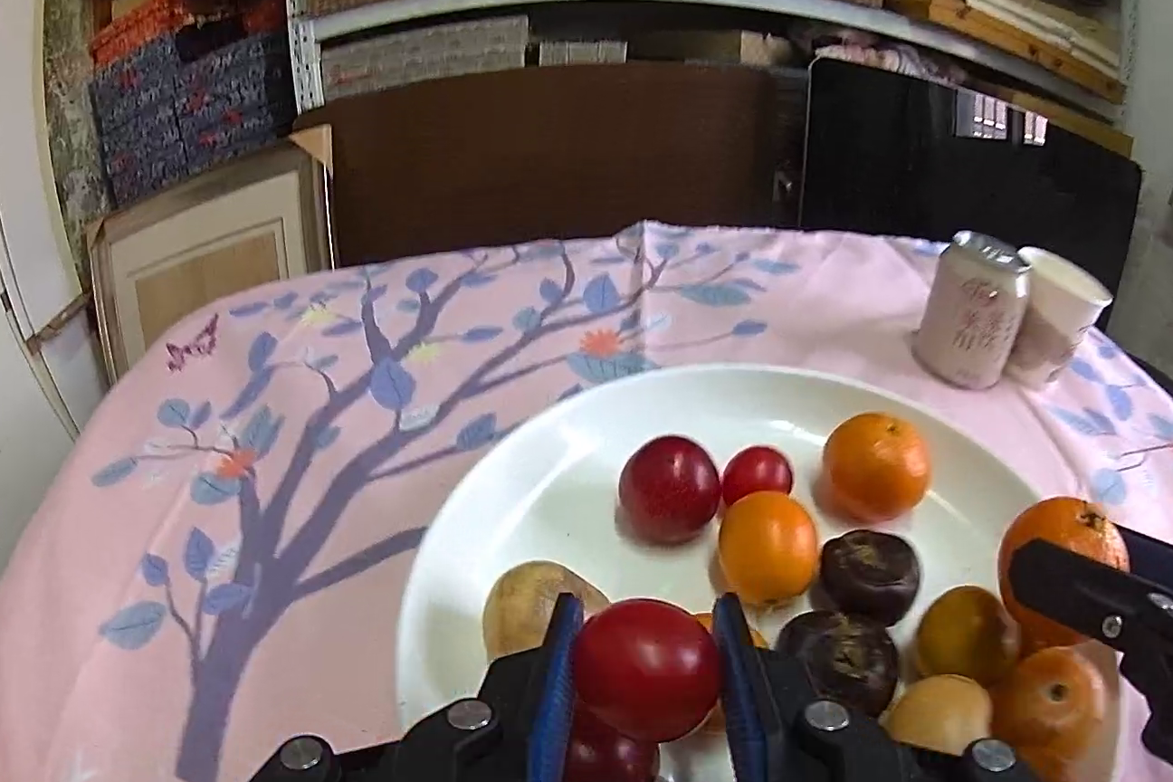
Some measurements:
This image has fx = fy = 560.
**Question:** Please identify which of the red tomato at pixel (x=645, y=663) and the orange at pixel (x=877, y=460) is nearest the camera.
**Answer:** The red tomato

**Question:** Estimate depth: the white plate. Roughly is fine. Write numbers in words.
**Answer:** Eight inches

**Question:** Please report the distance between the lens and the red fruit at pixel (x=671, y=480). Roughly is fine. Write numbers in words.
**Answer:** Eight inches

